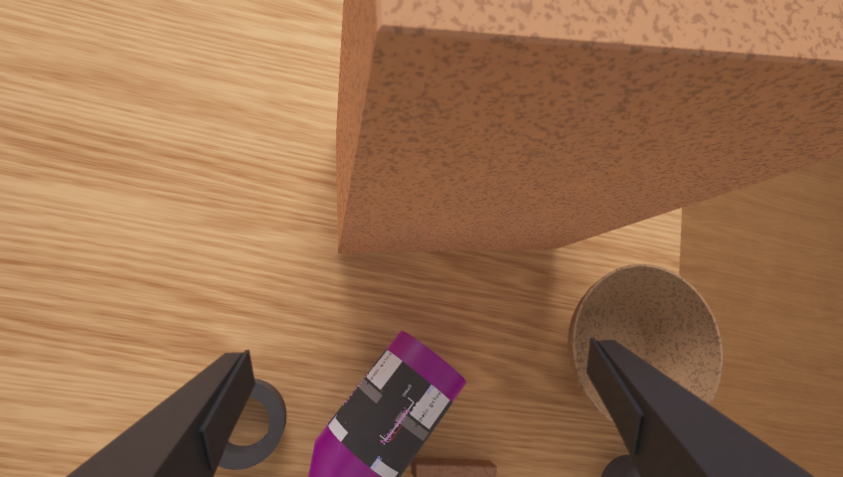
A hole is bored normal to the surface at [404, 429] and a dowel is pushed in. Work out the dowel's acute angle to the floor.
77°

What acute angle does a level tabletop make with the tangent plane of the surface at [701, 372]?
68°

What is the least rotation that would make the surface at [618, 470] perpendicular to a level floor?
2°

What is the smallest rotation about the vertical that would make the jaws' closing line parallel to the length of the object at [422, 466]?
7°

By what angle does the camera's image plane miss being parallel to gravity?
75°

